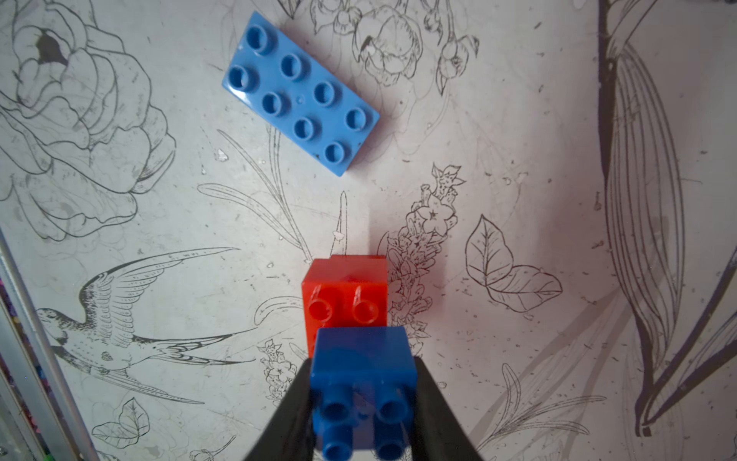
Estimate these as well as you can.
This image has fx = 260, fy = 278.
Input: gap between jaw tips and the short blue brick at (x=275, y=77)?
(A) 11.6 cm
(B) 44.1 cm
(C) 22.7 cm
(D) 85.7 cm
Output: A
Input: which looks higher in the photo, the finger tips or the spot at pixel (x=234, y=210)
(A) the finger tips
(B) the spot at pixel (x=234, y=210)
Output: B
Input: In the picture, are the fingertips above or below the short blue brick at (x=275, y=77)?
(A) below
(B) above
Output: A
